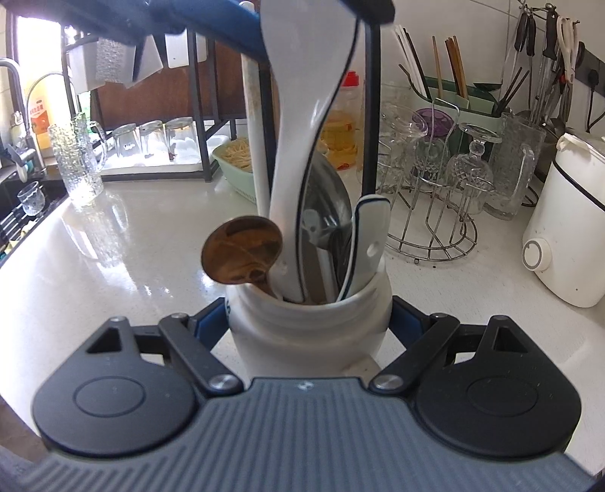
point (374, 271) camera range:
3.9 in.
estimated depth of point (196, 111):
14.3 in.
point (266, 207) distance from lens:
5.3 in.
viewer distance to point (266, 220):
3.3 in.
